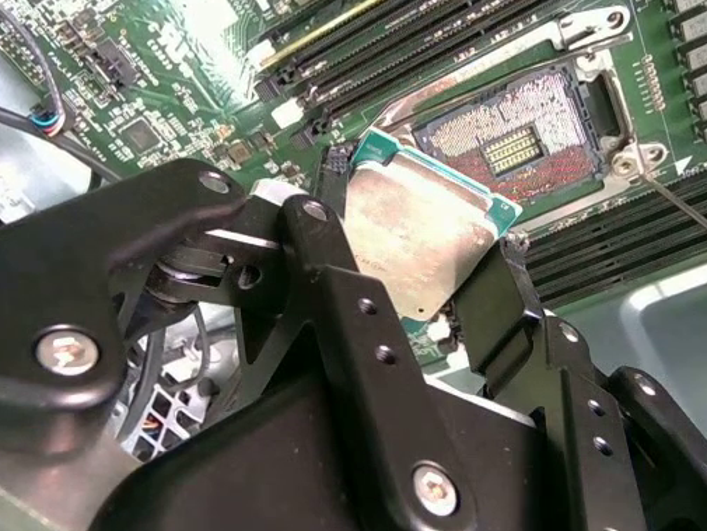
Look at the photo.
Estimate, in the real 3D scene, the distance from the surface at (230, 369) to the surface at (244, 52).
Answer:
18.2 centimetres
What's the distance to the surface at (185, 224) from the camera position?
Answer:
9.7 centimetres
Which one is farther, camera-wise: the surface at (608, 371) or the surface at (613, 97)?
Answer:
the surface at (608, 371)
Give me the depth of the surface at (244, 52).
Answer:
19.0 centimetres
Let me know the depth of the surface at (462, 94).
Answer:
19.3 centimetres
Is it the surface at (592, 335) or the surface at (230, 369) that's closer to the camera?
Answer:
the surface at (592, 335)
